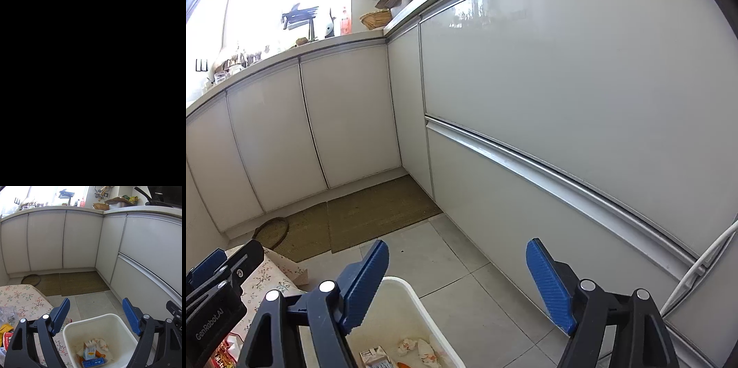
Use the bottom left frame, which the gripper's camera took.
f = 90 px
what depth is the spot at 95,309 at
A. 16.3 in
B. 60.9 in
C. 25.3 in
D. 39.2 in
C
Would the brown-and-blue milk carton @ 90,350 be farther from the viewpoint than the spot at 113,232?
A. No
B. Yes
A
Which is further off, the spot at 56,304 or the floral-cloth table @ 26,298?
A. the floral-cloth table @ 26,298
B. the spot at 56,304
B
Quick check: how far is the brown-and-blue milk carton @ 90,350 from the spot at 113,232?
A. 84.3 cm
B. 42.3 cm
A
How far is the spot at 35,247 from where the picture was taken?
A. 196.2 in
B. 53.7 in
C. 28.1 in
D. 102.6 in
C
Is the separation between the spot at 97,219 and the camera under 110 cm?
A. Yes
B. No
A
